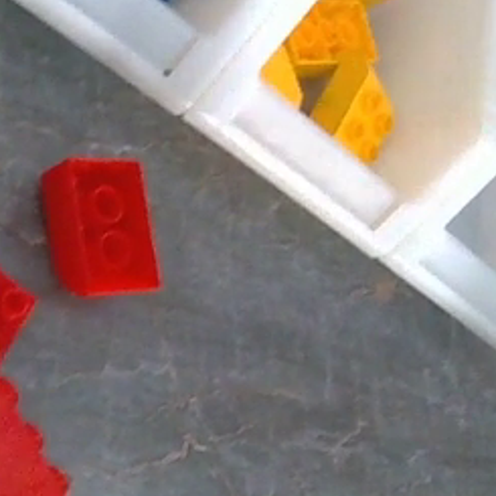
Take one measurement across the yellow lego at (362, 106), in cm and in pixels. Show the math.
Actual size: about 3.5 cm
Edges: (330, 80), (390, 128)
Size in pixels = sqrt((390 - 330)^2 + (128 - 80)^2) = 77 px
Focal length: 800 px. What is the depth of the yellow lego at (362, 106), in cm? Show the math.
Depth = focal length * actual size / size in pixels = 800 * 3.5 / 77 = 36.4 cm
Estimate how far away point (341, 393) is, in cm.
36.9
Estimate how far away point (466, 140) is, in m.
0.337
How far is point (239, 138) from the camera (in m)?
0.309
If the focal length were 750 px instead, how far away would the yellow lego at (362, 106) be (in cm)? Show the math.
Depth = focal length * actual size / size in pixels = 750 * 3.5 / 77 = 34.1 cm
